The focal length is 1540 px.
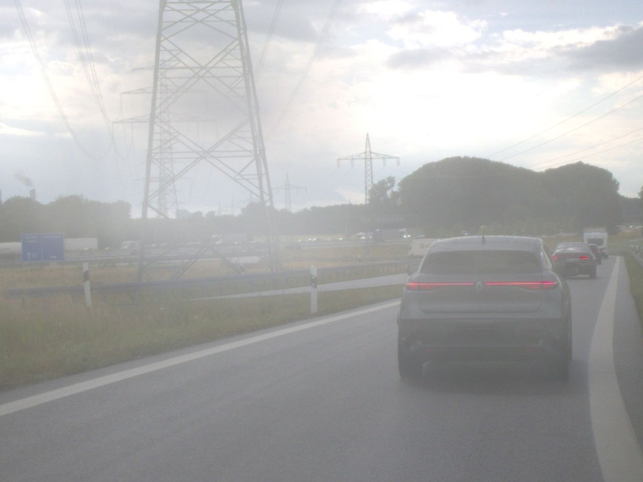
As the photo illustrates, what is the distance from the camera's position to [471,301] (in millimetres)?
14770

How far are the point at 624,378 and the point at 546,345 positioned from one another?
7.01ft

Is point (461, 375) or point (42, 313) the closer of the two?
point (461, 375)

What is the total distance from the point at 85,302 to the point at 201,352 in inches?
394

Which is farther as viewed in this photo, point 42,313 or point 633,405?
point 42,313

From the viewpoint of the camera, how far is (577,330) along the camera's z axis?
48.0 ft

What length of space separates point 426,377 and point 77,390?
340 cm

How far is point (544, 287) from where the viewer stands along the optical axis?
1463cm

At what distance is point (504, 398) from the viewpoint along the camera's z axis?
48.1 feet

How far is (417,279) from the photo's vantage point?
14729 millimetres

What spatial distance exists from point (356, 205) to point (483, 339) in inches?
69.5

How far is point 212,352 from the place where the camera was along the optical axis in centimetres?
2030

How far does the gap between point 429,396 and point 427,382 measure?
141 mm

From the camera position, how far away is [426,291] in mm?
14773

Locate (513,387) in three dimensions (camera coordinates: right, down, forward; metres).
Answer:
(1.83, 1.39, 14.65)

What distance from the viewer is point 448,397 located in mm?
14736

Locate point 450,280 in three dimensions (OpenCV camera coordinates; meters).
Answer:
(1.24, 0.37, 14.77)

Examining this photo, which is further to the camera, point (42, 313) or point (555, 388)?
point (42, 313)

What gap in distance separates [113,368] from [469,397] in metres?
5.38

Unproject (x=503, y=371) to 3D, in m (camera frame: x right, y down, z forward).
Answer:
(1.74, 1.24, 14.66)

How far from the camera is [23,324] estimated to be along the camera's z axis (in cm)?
2695

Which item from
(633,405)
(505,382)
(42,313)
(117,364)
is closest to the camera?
(633,405)

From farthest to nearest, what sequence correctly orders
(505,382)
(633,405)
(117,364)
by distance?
(117,364)
(505,382)
(633,405)
